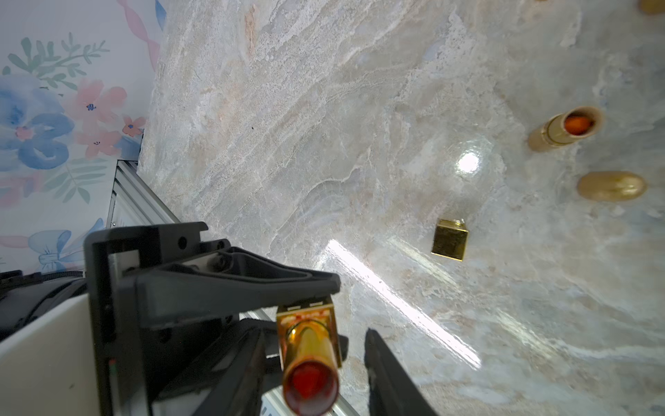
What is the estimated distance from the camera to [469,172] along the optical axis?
0.202 meters

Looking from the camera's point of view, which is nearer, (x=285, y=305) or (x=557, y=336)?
(x=285, y=305)

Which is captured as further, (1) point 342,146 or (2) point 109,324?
(1) point 342,146

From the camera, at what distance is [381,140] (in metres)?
0.236

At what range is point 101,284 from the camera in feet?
0.310

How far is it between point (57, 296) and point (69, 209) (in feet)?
1.726

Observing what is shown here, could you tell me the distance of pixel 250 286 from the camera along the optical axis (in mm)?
93

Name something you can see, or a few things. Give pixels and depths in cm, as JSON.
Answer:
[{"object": "uncapped lipstick", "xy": [309, 359], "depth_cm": 6.4}, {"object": "square gold cap", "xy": [449, 240], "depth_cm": 20.3}]

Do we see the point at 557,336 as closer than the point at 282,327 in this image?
No

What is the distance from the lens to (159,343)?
0.094 m

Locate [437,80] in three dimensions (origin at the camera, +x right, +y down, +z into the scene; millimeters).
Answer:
(108, -107, 208)

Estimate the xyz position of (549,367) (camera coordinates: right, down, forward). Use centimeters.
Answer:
(18.6, 11.9, 18.6)

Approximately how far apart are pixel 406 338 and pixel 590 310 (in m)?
0.140

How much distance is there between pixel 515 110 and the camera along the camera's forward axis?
184 mm

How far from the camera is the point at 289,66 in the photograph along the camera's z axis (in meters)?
0.280

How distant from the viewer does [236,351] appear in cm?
11.0

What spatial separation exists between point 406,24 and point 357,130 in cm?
9.7

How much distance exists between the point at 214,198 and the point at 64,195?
1.148ft
